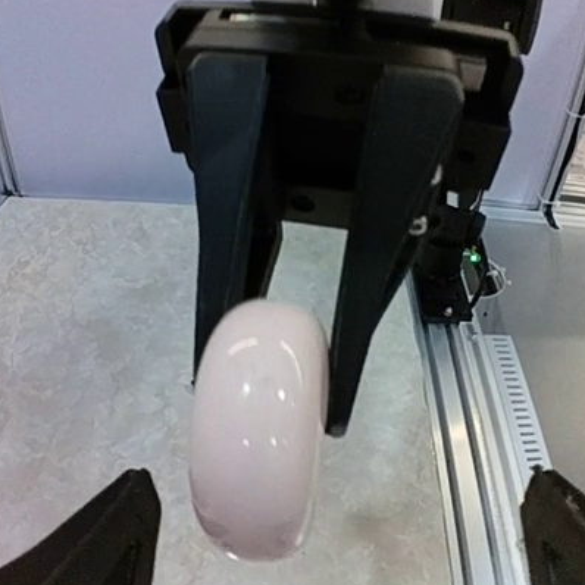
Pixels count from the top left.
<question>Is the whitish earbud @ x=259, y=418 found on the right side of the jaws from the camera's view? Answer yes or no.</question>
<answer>no</answer>
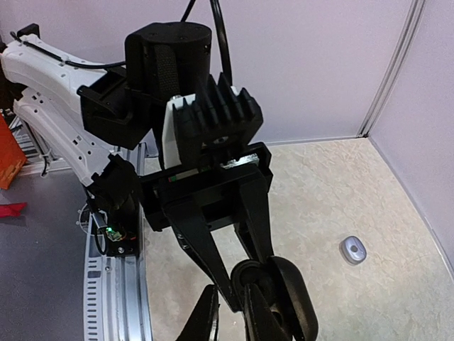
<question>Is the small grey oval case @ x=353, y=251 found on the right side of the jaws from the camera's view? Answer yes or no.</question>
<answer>yes</answer>
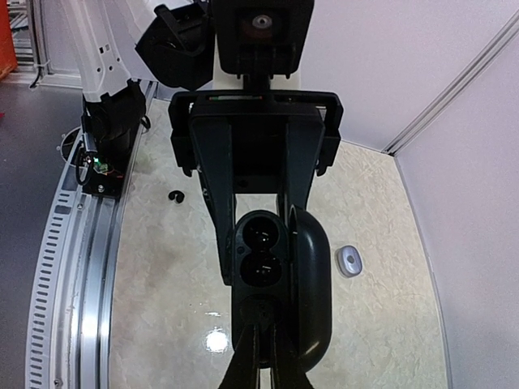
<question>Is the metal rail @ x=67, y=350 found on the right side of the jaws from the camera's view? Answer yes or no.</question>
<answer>no</answer>
